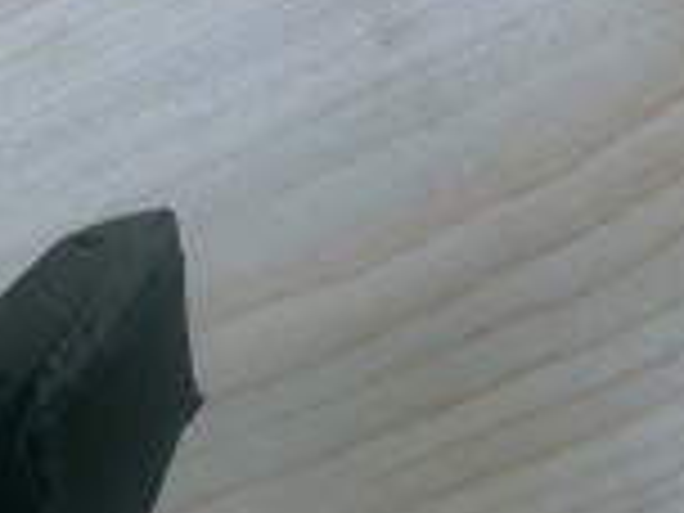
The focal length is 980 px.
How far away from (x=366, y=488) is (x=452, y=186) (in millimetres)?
57

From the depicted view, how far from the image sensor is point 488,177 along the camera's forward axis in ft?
0.59

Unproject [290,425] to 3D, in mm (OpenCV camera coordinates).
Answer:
(-9, 30, 176)

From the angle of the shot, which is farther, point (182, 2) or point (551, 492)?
point (182, 2)

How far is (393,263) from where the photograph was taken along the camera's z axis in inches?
7.04

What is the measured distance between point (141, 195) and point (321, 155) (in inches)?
1.34

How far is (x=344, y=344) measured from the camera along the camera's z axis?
0.18 m

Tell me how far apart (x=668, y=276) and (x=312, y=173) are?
68 mm

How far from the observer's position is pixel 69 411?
0.08 metres

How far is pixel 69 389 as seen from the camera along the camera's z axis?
3.15 inches

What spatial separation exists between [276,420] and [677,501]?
7.3cm

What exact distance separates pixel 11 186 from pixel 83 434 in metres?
0.12

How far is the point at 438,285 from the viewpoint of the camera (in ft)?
0.58

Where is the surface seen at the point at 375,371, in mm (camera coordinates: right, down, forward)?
(6, 21, 176)

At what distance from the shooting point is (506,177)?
17.9cm

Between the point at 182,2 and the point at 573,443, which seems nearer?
the point at 573,443

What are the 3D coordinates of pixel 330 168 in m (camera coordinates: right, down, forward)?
(-0.002, -0.016, 0.183)

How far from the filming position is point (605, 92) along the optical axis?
179 mm

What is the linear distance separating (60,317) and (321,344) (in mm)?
94

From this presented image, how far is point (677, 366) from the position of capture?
170 millimetres
